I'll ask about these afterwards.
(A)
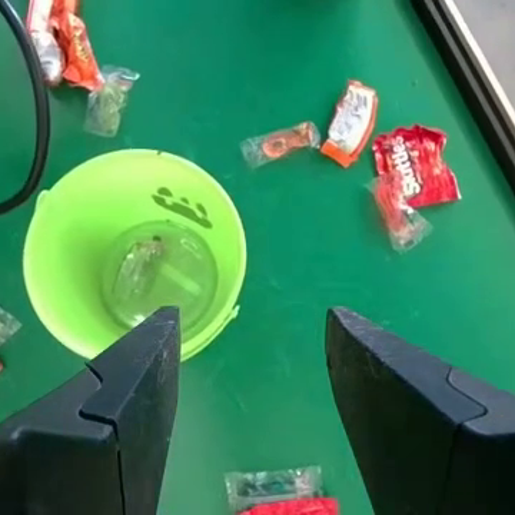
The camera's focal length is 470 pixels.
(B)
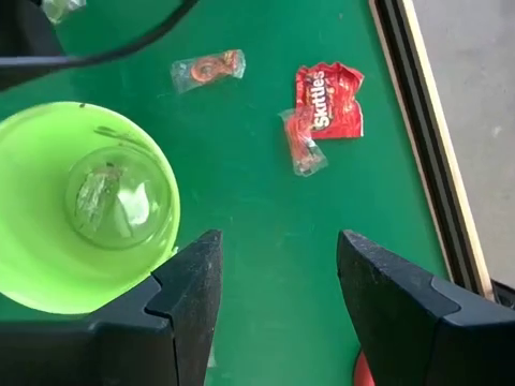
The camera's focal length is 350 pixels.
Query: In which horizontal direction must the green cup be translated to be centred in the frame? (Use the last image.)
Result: Right
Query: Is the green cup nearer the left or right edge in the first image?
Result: Left
